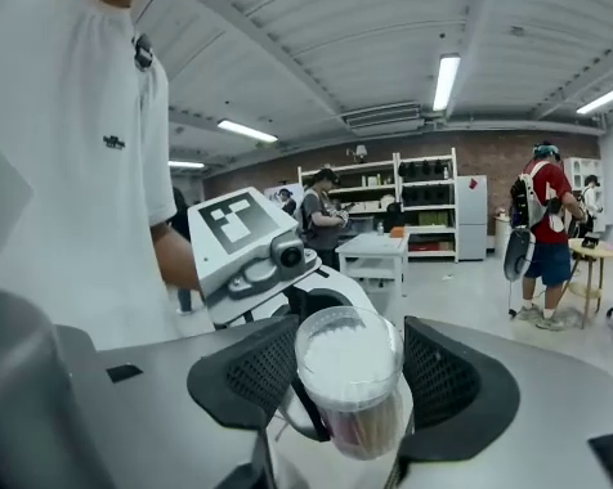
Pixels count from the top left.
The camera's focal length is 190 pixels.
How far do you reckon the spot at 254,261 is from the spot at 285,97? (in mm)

3371 millimetres.

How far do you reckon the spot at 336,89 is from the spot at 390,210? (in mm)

2046 millimetres.

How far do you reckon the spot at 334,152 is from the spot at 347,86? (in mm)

1894 millimetres.

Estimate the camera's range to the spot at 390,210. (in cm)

279.0 centimetres.

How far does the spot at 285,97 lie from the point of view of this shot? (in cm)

260.5 centimetres.

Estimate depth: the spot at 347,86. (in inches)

89.5 inches.

